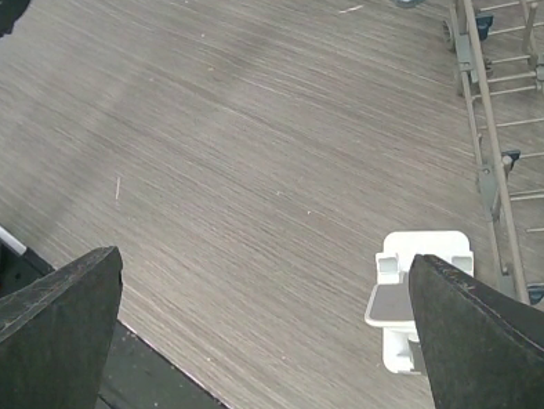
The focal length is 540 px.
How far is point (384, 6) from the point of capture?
0.52 meters

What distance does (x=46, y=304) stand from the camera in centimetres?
10.4

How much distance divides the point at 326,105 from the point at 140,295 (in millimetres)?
245

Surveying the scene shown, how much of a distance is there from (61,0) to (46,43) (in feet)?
0.20

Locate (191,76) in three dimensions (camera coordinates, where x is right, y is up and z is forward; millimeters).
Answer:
(-84, 133, 564)

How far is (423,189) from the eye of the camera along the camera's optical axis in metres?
0.45

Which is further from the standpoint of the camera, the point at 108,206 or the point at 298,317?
the point at 108,206

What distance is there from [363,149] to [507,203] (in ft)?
0.70

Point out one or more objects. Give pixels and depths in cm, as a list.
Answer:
- small white bracket [392,304]: 33.1 cm

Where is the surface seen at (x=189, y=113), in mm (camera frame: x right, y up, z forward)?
(-83, 92, 548)

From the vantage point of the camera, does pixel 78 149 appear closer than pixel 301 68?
No

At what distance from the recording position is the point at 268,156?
50.5 centimetres

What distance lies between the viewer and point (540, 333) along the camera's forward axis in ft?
0.29

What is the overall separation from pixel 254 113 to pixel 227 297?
0.18 m

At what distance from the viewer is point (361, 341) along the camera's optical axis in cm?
42.4

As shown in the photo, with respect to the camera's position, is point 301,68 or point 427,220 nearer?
point 427,220

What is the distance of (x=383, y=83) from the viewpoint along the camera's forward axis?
49.6cm

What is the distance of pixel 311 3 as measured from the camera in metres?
0.55
